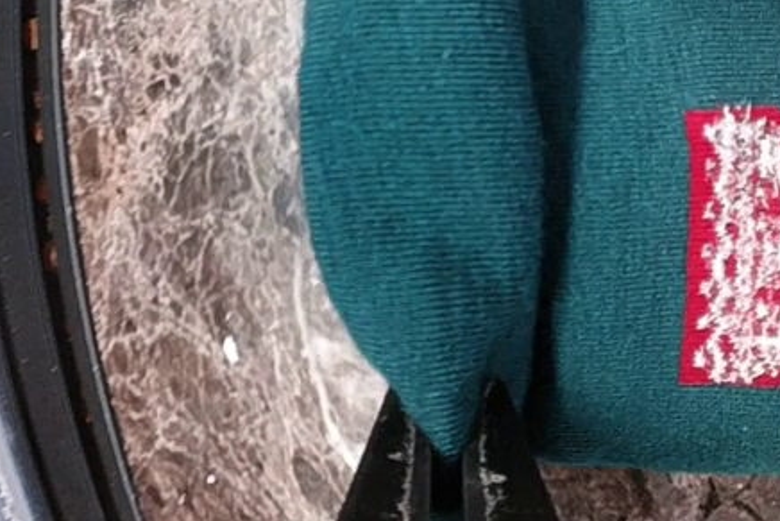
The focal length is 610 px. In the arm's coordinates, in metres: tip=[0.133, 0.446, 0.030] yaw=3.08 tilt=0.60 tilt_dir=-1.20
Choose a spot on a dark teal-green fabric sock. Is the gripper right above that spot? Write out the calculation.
Dark teal-green fabric sock: at (562, 135)
Where the gripper would land: (480, 373)
Offset right in the image ≈ 0.014 m
Offset up in the image ≈ 0.038 m
Image right, in the arm's axes = (cos(yaw), sin(yaw)) = (cos(3.08), sin(3.08)) = (-0.998, 0.062)
Image up, in the arm's axes = (-sin(yaw), cos(yaw)) = (-0.062, -0.998)
Move = offset right × image right + offset up × image up = 0.014 × (-0.998, 0.062) + 0.038 × (-0.062, -0.998) = (-0.016, -0.037) m
Target = tip + move = (0.133, 0.446) + (-0.016, -0.037) = (0.117, 0.409) m
Distance to move = √((-0.016)² + (-0.037)²) = 0.040 m
Lined up (within 0.02 m)? 0.040 ≥ 0.02, so no
